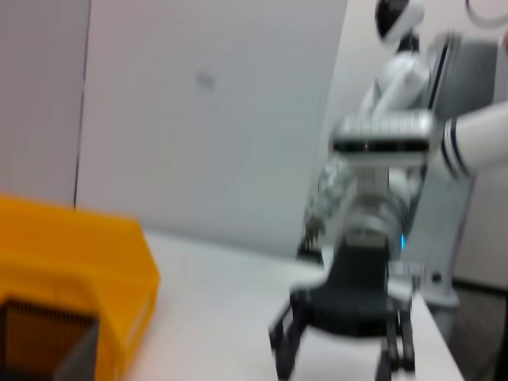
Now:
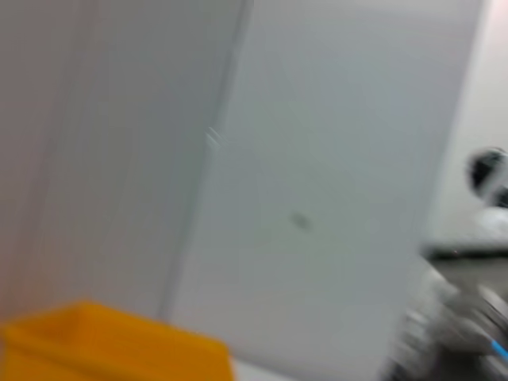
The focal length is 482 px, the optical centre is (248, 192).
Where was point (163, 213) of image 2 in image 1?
[28, 72]
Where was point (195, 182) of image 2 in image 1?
[65, 34]
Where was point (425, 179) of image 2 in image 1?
[315, 22]
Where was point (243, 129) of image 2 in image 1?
out of view
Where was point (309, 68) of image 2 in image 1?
out of view
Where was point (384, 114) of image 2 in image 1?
out of view
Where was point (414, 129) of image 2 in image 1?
out of view
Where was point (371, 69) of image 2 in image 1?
out of view
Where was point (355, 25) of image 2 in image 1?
out of view
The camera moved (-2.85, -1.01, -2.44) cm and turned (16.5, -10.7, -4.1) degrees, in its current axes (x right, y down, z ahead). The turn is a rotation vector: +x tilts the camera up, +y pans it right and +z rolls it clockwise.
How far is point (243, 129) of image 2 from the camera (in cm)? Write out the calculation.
Match in image 1: out of view, so can't triangulate
Estimated depth ≈ 86.5 cm
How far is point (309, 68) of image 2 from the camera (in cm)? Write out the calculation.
Match in image 1: out of view, so can't triangulate
Estimated depth ≈ 84.8 cm
